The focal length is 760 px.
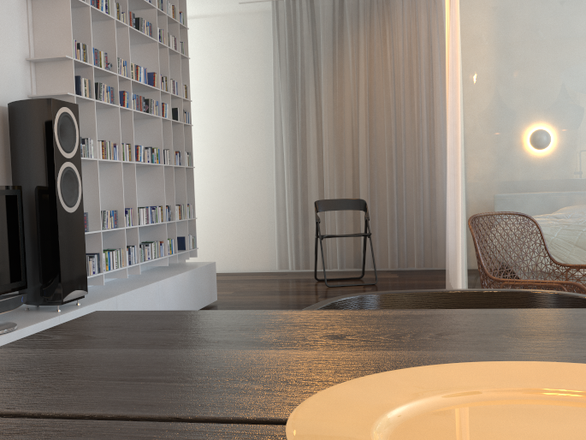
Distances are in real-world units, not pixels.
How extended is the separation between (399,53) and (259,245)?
2.46 meters

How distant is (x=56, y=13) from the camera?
12.9 feet

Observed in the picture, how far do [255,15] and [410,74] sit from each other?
5.91 feet

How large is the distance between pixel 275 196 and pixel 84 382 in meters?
7.05

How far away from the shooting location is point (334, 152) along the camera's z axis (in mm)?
7604

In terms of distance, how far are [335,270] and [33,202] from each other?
484 cm

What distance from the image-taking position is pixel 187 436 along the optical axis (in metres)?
0.55

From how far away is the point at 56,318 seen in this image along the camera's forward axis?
3.39 m

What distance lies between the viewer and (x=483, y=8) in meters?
4.47

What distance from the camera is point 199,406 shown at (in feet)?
2.05

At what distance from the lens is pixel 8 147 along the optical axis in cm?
370

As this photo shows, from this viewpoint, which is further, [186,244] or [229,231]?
[229,231]

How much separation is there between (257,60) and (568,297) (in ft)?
23.3

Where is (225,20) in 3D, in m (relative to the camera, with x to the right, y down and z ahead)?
(-0.72, -2.12, 8.11)

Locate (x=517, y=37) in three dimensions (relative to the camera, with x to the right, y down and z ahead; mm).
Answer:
(1300, -1055, 4437)

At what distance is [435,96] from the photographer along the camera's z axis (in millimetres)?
7438

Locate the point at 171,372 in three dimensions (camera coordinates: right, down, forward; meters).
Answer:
(-0.12, 0.15, 0.75)

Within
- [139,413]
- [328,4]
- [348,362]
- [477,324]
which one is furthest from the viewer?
[328,4]

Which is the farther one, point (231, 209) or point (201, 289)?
point (231, 209)

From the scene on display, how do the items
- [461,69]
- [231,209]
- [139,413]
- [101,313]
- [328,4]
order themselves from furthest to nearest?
[231,209] → [328,4] → [461,69] → [101,313] → [139,413]

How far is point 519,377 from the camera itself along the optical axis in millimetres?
642

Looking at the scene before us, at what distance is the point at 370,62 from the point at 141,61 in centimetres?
295

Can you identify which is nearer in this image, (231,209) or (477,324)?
(477,324)
